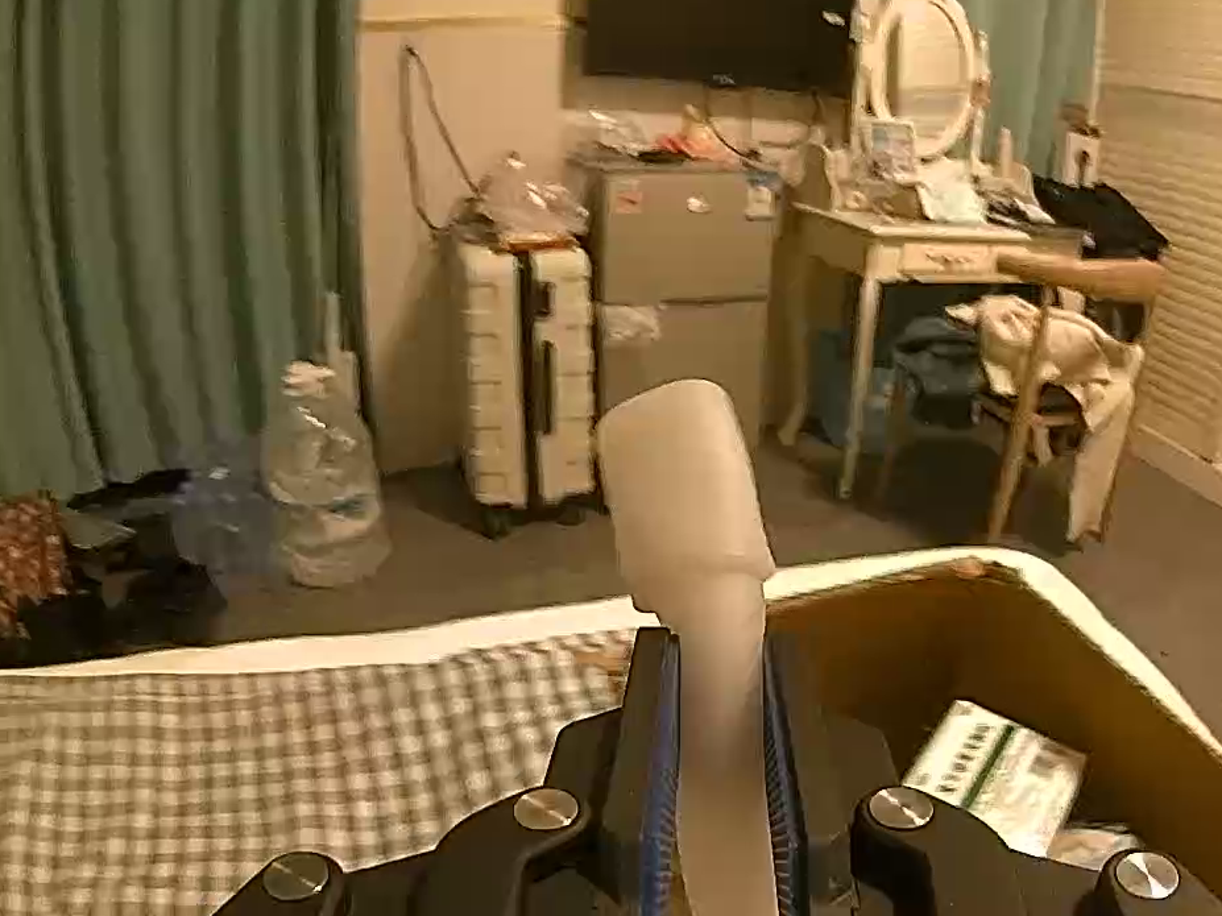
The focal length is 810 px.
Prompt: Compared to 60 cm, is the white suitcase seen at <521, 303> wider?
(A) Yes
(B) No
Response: B

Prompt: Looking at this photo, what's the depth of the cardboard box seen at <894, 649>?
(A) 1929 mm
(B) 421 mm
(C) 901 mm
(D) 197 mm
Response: B

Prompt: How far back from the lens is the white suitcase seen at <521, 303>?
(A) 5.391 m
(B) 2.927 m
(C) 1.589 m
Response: C

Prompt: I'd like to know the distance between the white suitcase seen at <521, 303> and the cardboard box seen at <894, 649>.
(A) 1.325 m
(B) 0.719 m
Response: A

